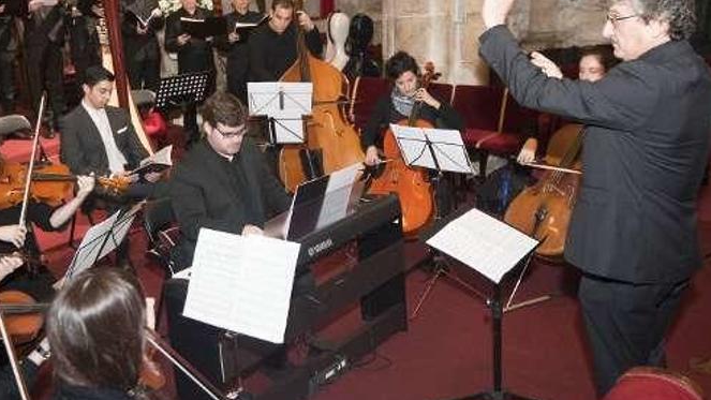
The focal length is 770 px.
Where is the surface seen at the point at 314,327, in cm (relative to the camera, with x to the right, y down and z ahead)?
(-24, 76, 460)

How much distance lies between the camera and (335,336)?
4.73m

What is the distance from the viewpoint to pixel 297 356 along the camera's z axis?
14.9 feet

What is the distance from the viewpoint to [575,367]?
4293 millimetres

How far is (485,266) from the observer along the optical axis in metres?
3.14

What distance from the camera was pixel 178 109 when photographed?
9685 mm

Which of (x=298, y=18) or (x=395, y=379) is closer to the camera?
(x=395, y=379)

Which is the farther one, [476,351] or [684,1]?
[476,351]

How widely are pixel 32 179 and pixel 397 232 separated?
2140 millimetres

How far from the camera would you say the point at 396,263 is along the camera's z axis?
4.57 meters

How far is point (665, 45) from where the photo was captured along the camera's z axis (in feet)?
8.50

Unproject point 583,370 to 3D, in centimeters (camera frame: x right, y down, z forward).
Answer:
(123, 92, 426)

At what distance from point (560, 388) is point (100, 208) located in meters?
3.43

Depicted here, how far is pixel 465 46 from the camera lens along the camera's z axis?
27.3 feet

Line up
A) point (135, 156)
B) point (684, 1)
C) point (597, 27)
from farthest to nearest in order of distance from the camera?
point (597, 27), point (135, 156), point (684, 1)

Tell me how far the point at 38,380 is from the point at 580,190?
3.07 metres

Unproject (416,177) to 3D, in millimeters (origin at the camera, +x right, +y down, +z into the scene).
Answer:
(444, -165, 5675)

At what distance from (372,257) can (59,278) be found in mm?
2376

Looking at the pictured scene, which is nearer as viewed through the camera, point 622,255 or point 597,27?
point 622,255

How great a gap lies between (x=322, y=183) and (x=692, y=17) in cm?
176

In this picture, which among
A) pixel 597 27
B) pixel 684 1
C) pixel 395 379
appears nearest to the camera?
pixel 684 1

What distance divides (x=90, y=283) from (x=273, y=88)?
439cm

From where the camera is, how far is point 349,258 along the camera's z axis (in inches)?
227
